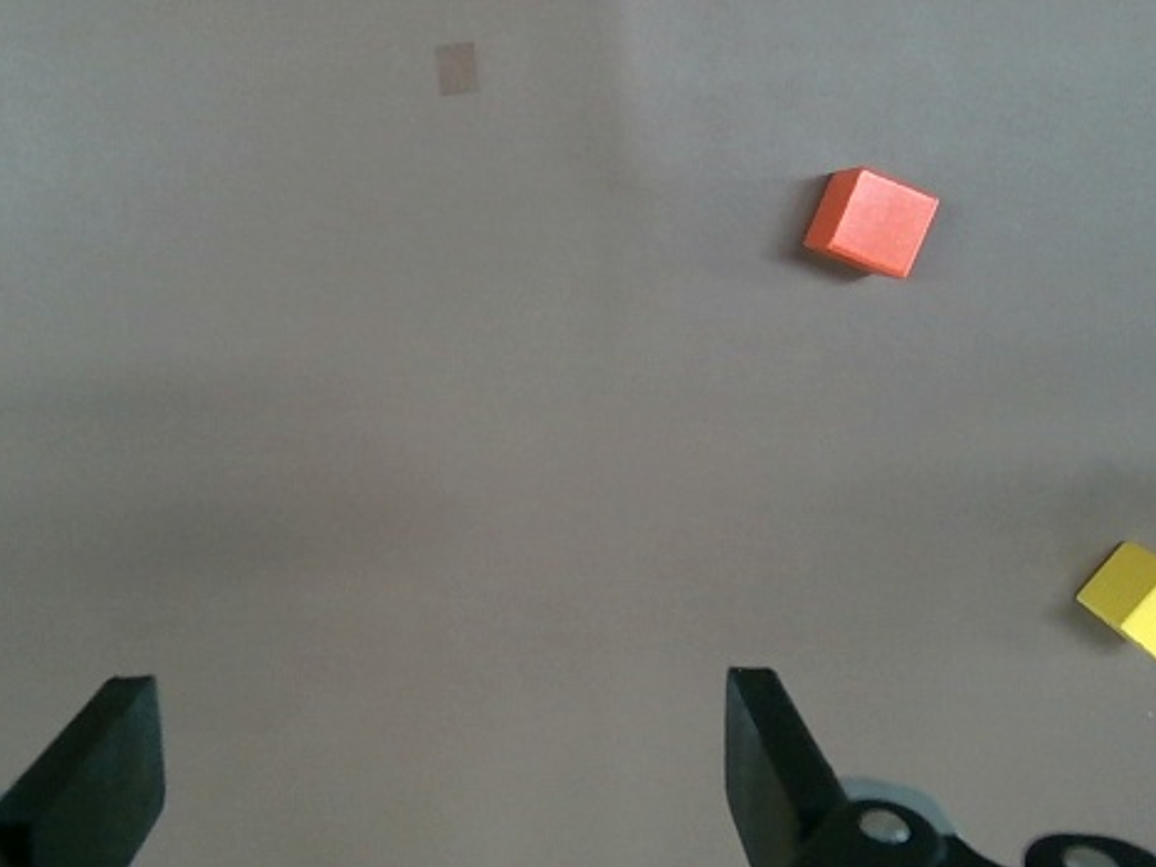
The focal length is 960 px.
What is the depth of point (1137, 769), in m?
0.632
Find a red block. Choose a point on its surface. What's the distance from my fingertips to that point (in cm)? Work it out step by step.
Where the fingertips would meet: at (449, 688), depth ≈ 16.4 cm
Red block: at (873, 218), depth ≈ 54.1 cm
Ahead = object depth - fingertip depth = 54.1 - 16.4 = 37.7 cm
Right of the fingertips ≈ 21.7 cm
Down from the fingertips ≈ -12.4 cm
Total distance = √(ahead² + right² + down²) = √(37.7² + 21.7² + (-12.4)²) = 45.2 cm
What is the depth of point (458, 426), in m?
0.599
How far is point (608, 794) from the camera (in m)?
0.630
